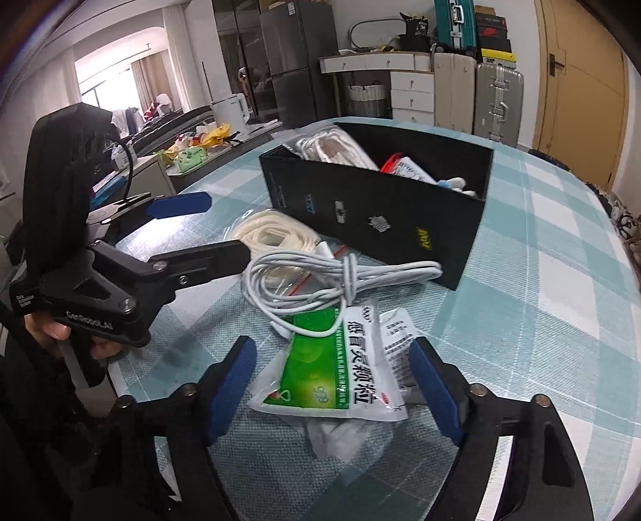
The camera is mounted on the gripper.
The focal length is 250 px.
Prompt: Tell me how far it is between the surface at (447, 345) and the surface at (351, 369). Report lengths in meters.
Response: 0.067

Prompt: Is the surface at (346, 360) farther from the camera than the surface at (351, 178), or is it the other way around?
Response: surface at (351, 178)

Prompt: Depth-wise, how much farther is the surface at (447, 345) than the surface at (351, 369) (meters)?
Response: 0.026

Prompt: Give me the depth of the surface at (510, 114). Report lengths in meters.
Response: 1.036

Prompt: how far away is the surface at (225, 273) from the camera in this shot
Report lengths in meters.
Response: 0.120

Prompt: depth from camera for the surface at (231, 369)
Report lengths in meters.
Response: 0.086

